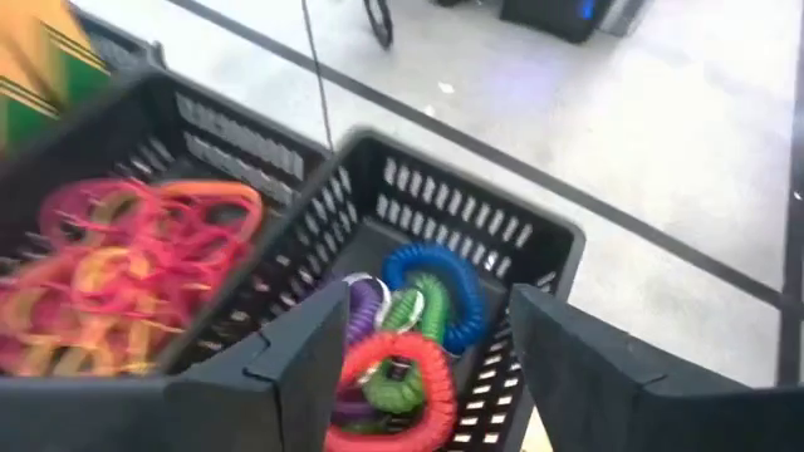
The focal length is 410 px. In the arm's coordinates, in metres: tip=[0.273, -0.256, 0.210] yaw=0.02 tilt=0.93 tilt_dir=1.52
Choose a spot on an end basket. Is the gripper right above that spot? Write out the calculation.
End basket: pixel (489, 232)
Spot straight below the gripper: (417, 346)
Offset right in the picture ≈ 0.037 m
Offset up in the picture ≈ 0.058 m
Picture right, in the arm's axes = (cos(yaw), sin(yaw)) = (cos(0.02), sin(0.02)) = (1.000, 0.020)
Picture up, in the arm's axes = (-sin(yaw), cos(yaw)) = (-0.020, 1.000)
Move = offset right × picture right + offset up × picture up = 0.037 × (1.000, 0.020) + 0.058 × (-0.020, 1.000) = (0.036, 0.059) m
New position = tip + move = (0.273, -0.256) + (0.036, 0.059) = (0.309, -0.197) m
Length of the move = √(0.036² + 0.059²) = 0.069 m
Lined up (within 0.02 m)? 0.069 ≥ 0.02, so no
